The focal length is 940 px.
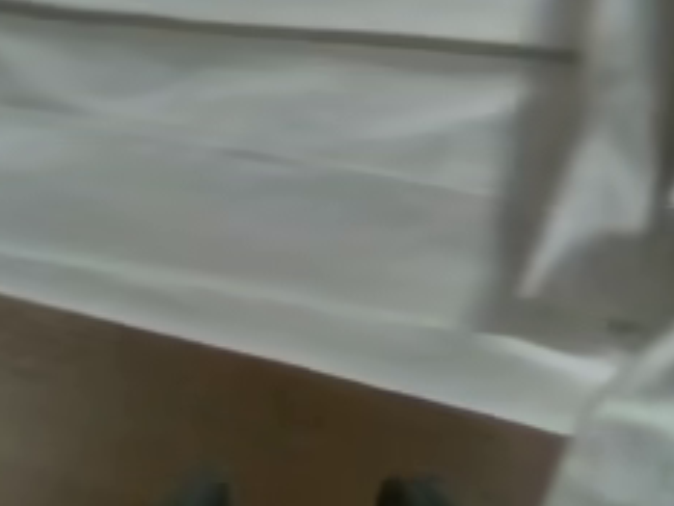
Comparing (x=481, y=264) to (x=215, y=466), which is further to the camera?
(x=215, y=466)

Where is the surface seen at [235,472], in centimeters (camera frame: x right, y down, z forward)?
(-2.4, 5.1, 22.3)

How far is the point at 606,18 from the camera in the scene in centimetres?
13.1

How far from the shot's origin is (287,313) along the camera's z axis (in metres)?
0.184

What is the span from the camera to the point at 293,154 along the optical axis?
0.158 meters

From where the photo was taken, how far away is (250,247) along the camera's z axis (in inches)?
6.86

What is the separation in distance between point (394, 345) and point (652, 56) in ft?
0.246

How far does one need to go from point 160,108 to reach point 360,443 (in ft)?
0.289

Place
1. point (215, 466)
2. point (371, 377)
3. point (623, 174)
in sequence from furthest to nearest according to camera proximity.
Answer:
point (215, 466)
point (371, 377)
point (623, 174)

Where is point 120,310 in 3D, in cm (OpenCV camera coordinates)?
(-4.5, 1.2, 19.4)

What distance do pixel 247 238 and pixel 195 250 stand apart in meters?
0.011

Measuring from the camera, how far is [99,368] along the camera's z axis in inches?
8.18

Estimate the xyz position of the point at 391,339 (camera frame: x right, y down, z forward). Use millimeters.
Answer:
(10, 16, 183)

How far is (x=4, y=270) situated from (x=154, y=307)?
0.108 feet

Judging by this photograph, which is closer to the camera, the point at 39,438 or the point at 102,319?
the point at 102,319

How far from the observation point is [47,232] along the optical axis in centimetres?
18.3

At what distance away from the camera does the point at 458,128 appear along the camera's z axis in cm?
14.8

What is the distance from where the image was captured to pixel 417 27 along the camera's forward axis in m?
0.138

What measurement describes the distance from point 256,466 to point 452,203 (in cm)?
9.2

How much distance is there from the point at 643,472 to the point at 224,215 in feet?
0.321

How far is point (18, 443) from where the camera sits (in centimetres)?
23.5

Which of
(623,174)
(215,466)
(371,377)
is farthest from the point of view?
(215,466)
